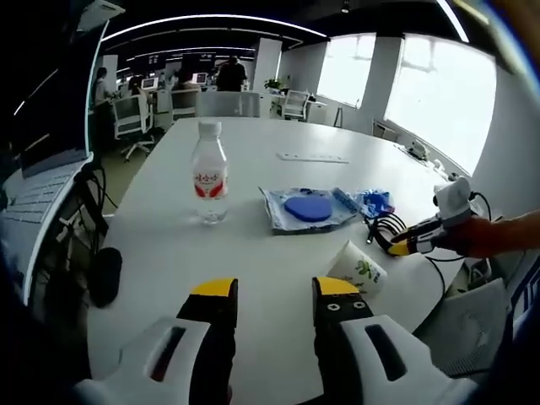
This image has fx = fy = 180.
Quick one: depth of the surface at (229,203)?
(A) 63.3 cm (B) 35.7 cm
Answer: B
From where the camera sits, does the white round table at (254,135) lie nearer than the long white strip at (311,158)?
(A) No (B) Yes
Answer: A
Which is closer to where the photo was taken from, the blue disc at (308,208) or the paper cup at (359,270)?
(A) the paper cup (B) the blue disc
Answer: A
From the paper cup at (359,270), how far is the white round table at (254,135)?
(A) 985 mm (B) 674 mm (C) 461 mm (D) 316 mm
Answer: B
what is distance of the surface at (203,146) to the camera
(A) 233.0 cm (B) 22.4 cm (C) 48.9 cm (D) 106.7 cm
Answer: B
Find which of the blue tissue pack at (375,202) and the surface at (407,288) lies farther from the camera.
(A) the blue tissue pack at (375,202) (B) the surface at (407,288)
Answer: A
